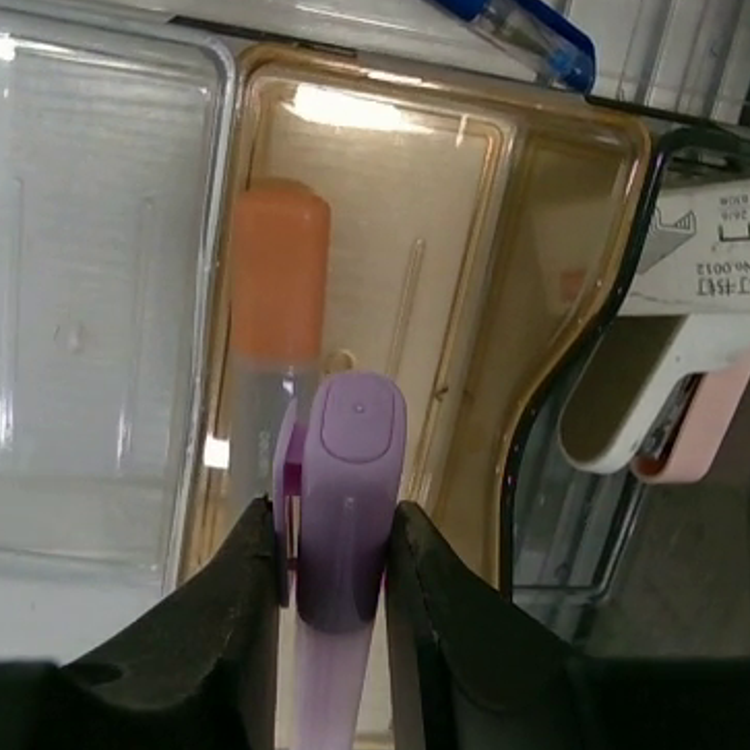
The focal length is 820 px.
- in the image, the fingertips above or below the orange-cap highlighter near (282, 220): Below
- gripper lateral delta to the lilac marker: 4 mm to the right
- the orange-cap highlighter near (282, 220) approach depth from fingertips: 80 mm
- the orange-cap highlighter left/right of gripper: Left
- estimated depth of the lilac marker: 121 mm
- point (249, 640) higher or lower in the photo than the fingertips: Lower
